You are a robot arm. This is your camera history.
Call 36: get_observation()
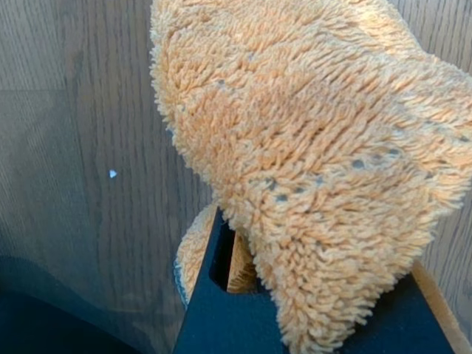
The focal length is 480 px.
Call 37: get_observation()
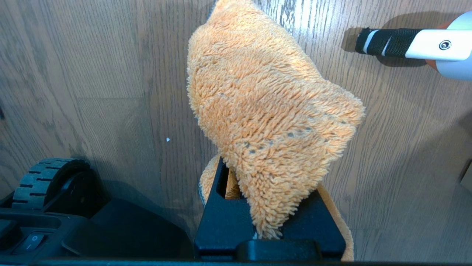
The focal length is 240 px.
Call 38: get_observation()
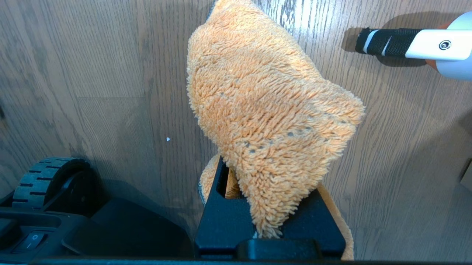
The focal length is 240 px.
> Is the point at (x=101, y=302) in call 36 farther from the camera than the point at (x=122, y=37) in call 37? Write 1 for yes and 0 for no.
1
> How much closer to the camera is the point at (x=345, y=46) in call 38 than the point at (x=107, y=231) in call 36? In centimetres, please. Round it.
11 centimeters
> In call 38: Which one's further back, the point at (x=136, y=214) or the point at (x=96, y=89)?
the point at (x=136, y=214)
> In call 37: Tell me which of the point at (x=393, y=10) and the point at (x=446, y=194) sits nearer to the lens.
the point at (x=393, y=10)
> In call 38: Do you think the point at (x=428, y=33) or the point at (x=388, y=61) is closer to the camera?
the point at (x=428, y=33)
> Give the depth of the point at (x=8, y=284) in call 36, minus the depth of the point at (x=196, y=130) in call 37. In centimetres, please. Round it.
8 centimeters
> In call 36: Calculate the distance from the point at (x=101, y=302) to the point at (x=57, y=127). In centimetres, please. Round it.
20 centimeters
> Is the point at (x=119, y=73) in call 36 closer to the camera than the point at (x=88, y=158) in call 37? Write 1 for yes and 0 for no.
1
